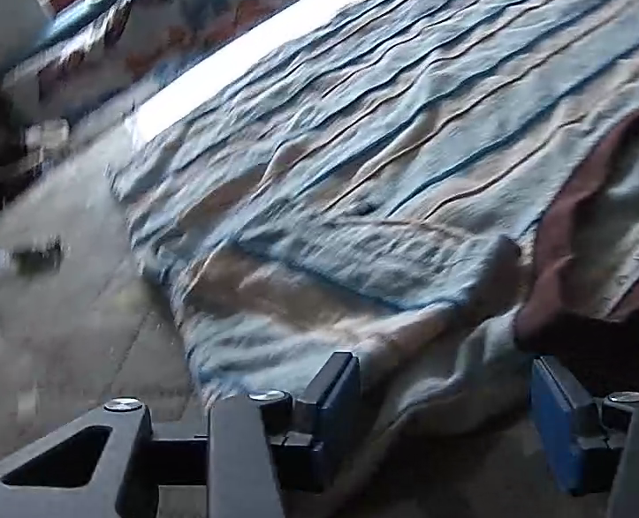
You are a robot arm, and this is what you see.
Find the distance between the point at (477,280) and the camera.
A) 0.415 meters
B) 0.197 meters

B

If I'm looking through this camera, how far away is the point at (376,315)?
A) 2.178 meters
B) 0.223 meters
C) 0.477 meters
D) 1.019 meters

B

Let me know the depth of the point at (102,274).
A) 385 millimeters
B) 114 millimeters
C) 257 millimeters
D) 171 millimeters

A

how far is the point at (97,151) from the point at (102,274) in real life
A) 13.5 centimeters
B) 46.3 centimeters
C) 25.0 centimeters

C

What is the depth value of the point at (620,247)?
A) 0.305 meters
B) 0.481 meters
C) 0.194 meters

C

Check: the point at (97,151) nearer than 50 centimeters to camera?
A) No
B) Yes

A

